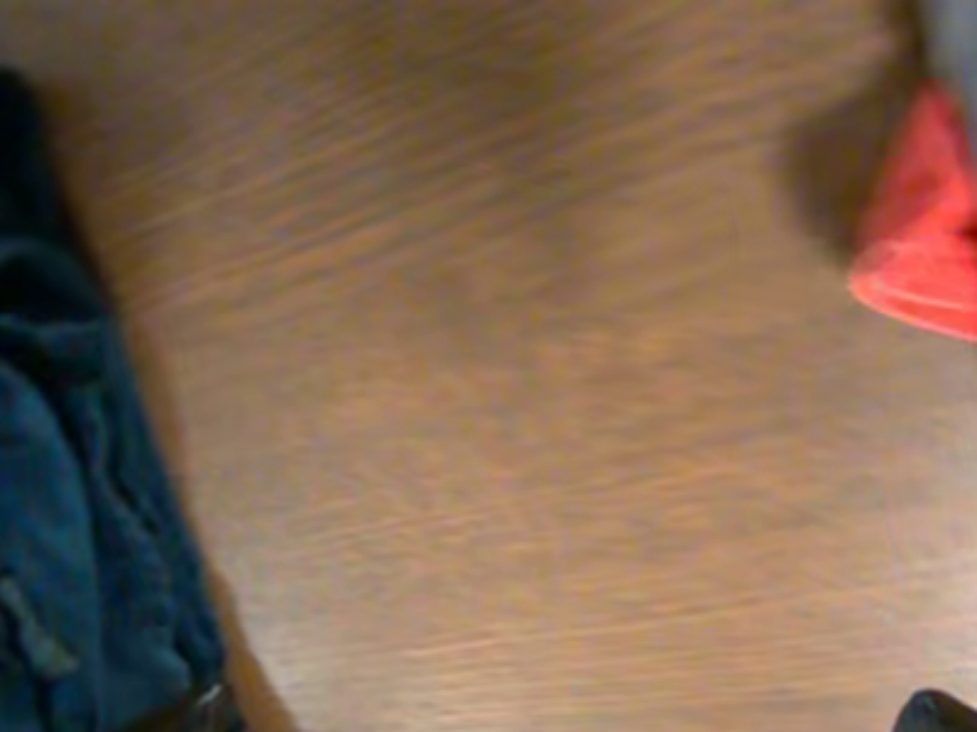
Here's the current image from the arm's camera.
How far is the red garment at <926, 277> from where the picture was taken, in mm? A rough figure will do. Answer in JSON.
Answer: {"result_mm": 153}
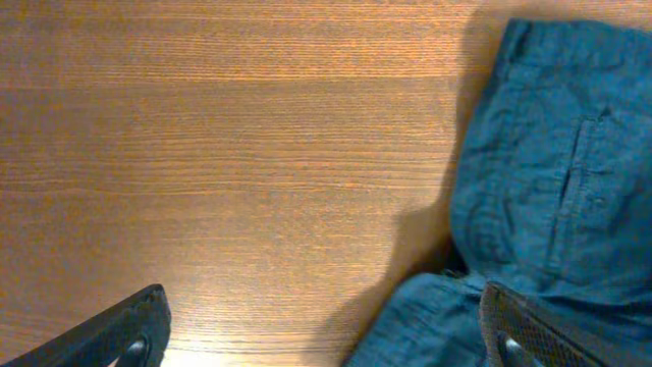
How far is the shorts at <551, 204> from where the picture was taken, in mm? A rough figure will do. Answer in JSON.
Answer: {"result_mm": 305}
